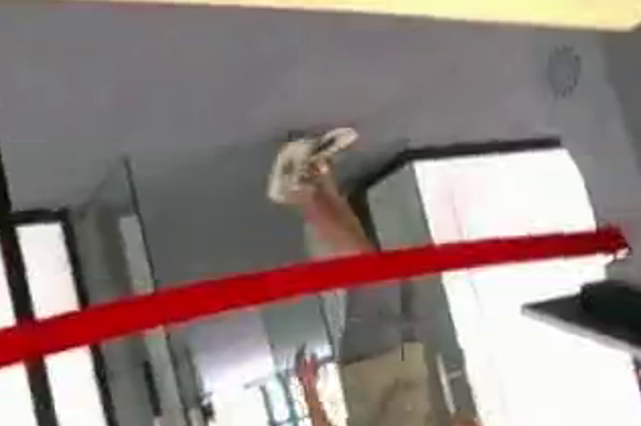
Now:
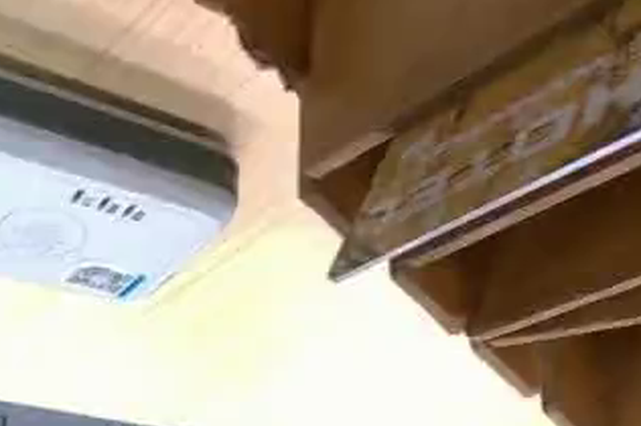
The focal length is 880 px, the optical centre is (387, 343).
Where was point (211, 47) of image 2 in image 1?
out of view
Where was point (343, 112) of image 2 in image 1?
out of view
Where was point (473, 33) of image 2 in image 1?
out of view
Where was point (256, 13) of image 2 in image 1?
out of view
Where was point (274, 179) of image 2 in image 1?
out of view
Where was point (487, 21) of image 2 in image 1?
out of view
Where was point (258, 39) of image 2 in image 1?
out of view
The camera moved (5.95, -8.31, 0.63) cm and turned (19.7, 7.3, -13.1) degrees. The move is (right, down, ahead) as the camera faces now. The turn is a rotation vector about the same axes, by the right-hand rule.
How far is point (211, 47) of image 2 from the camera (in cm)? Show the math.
In image 1: out of view, so can't triangulate
Depth by eye ≈ 24.7 cm
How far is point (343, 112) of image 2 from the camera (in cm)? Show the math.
In image 1: out of view, so can't triangulate
Depth by eye ≈ 15.5 cm
